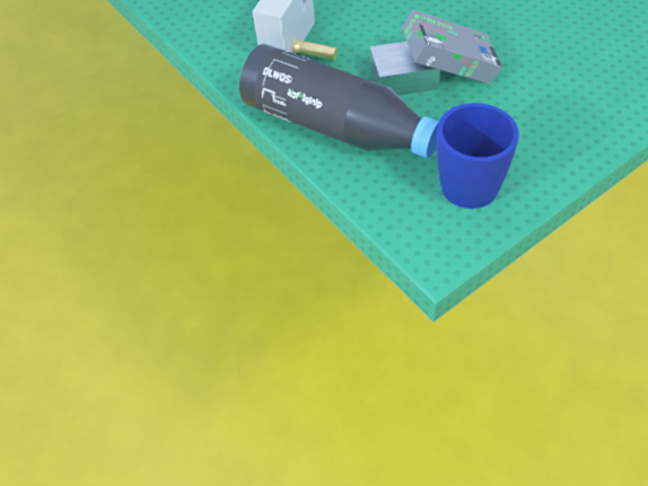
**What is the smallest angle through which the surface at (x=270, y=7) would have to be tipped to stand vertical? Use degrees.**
90

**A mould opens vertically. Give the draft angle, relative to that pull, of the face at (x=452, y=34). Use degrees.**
63

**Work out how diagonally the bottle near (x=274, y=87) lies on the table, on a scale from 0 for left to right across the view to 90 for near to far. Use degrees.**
30

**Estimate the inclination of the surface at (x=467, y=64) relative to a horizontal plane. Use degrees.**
90

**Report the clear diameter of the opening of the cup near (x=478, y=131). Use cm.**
5.3

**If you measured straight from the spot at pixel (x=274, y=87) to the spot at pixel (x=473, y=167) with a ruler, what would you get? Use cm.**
18.1

